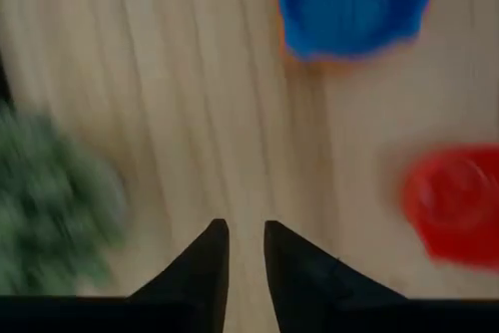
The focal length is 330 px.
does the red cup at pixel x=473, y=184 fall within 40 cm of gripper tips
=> Yes
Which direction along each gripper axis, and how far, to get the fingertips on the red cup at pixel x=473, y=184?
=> Right 16.1 cm, then down 2.1 cm, then forward 11.0 cm
